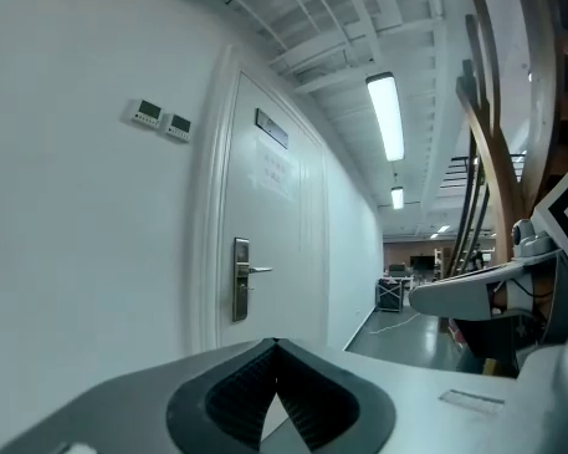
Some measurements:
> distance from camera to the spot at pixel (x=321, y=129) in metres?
1.64 meters.
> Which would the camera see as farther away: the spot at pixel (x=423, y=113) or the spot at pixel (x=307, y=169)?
The spot at pixel (x=423, y=113).
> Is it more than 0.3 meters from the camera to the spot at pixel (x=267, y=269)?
Yes.
